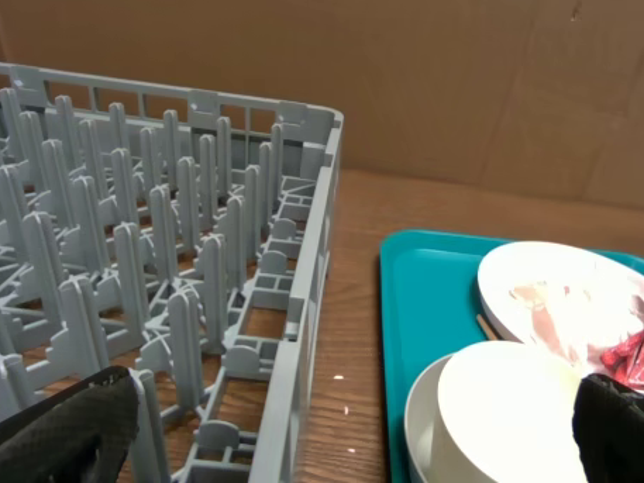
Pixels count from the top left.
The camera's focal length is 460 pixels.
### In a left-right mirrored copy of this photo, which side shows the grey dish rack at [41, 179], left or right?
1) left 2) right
2

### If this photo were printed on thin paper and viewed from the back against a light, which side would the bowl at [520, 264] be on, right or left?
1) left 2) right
1

